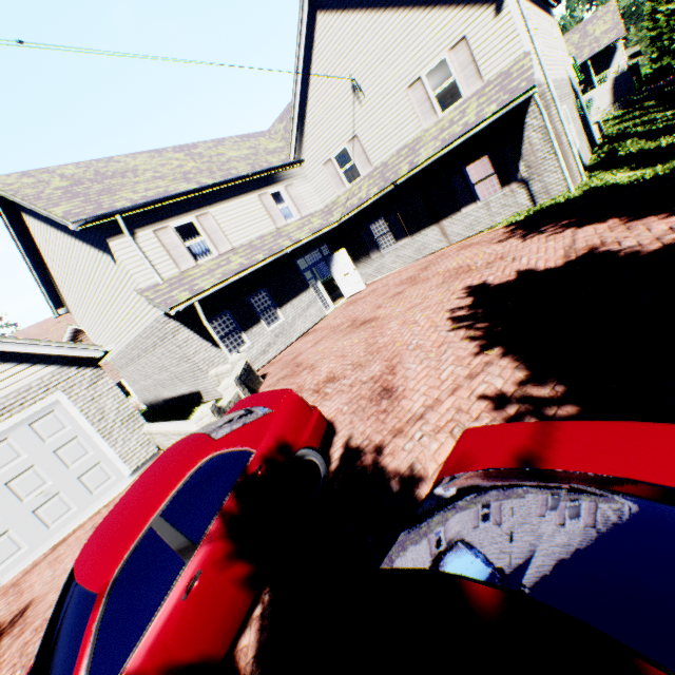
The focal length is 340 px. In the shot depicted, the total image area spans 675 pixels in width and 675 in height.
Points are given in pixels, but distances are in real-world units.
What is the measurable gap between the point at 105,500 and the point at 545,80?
60.2 ft

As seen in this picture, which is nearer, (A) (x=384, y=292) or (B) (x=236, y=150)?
(A) (x=384, y=292)

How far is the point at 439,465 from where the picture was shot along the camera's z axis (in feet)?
12.2

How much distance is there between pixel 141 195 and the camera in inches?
465

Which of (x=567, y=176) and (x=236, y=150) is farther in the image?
(x=236, y=150)

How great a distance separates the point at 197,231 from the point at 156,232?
1.78 meters

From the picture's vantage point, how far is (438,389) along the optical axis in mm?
4758

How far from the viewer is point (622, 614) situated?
1002mm

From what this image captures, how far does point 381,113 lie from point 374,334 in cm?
1048

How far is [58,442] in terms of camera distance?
891 centimetres

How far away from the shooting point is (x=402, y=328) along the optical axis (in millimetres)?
7520

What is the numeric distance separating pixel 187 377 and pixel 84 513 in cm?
517

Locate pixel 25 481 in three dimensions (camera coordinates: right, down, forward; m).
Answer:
(-7.73, 3.57, 8.37)

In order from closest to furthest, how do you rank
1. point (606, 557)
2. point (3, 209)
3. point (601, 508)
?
point (606, 557), point (601, 508), point (3, 209)

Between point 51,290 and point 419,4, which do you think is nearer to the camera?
point 419,4

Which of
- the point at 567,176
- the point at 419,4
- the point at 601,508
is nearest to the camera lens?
the point at 601,508

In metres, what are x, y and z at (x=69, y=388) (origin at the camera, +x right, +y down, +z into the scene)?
(-7.35, 1.40, 9.24)

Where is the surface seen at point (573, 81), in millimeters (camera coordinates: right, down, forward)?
(11339, -12303, 16234)

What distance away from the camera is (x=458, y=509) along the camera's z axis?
5.63 feet

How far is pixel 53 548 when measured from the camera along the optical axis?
835cm

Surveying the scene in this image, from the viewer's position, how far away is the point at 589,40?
41094 millimetres

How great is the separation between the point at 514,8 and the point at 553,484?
14020 millimetres

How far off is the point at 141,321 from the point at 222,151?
414 inches
